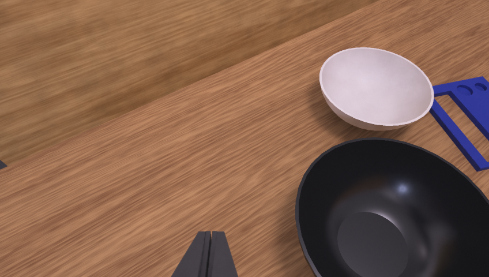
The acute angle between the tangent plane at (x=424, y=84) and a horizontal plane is 71°.
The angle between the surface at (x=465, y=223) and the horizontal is 66°.
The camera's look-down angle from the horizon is 54°.
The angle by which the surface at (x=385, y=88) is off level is 39°.
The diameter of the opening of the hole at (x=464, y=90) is 0.02m.
